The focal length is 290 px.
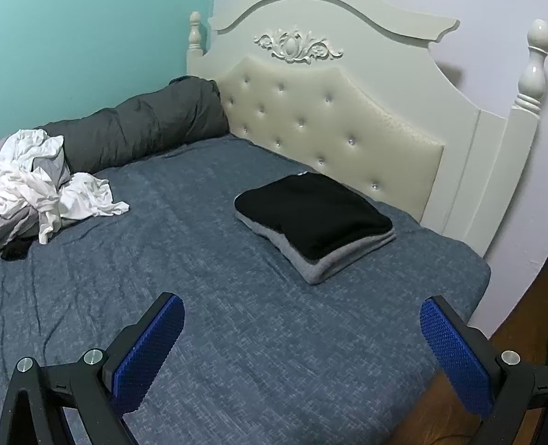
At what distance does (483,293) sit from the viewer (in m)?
0.50

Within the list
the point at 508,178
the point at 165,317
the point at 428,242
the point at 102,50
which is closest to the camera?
the point at 165,317

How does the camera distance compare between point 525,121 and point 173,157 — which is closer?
point 525,121

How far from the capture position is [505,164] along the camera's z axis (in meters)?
0.46

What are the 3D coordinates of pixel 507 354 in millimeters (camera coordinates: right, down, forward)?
(72, 44, 61)

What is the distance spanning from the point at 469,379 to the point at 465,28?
790mm

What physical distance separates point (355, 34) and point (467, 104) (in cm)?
34.5

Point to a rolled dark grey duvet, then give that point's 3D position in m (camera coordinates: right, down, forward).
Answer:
[114,130], at (-0.612, -0.337, 0.930)

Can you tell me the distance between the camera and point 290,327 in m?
0.46

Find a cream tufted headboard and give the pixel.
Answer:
(338, 125)

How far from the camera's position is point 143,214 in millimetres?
748

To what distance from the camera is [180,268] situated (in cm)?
59.3

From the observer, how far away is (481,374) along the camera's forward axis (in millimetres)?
60

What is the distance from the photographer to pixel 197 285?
21.90 inches

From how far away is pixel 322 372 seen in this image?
38.9 centimetres

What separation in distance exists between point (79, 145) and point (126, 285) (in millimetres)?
655

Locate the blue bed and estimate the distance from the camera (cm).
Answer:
(217, 340), 45.0 cm

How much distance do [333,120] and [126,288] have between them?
0.69 metres

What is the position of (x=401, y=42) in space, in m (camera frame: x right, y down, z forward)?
(0.297, -0.431, 0.537)

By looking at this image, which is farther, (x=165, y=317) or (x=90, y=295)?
(x=90, y=295)
